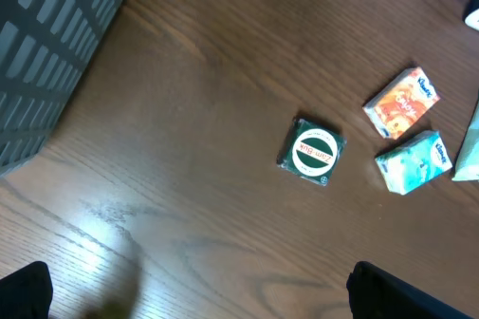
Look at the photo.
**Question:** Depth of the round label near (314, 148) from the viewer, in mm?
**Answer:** 362mm.

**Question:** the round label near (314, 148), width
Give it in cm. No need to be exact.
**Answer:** 5cm.

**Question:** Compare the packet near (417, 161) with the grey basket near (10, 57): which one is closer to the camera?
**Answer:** The grey basket.

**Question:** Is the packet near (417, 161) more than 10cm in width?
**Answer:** No.

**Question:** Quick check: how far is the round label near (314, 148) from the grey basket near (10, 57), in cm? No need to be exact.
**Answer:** 31cm.

